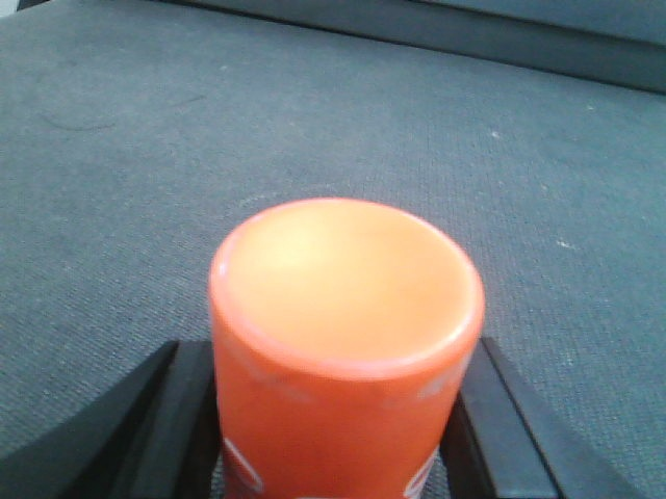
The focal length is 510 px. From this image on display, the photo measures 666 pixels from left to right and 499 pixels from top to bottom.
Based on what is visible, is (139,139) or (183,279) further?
(139,139)

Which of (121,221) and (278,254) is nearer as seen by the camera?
(278,254)

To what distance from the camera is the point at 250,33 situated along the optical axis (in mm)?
488

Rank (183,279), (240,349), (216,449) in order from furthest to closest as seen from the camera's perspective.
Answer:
(183,279) → (216,449) → (240,349)

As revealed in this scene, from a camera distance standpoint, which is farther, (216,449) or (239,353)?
(216,449)

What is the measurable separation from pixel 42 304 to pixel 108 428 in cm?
13.2

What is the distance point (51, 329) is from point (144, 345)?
0.032 m

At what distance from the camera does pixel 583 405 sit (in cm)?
17.7

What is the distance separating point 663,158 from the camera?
36.2 cm

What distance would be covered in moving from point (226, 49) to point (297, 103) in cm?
11.9

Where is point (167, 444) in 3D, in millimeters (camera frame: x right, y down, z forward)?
(-23, 32, 76)

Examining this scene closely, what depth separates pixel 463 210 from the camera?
274 millimetres

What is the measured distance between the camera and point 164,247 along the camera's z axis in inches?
8.57

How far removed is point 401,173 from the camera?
29.9 cm

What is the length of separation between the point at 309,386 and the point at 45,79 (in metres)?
0.354

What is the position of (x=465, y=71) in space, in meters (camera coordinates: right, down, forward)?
(0.131, -0.141, 0.469)

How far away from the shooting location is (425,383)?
0.069 meters

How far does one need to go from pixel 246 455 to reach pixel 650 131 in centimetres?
43.1

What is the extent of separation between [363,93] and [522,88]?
0.152 meters

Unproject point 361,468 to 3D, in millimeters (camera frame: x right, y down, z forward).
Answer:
(6, 36, 77)

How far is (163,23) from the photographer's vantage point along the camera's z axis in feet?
1.584

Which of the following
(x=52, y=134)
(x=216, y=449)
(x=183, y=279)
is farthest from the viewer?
(x=52, y=134)

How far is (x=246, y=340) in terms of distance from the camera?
0.227 feet
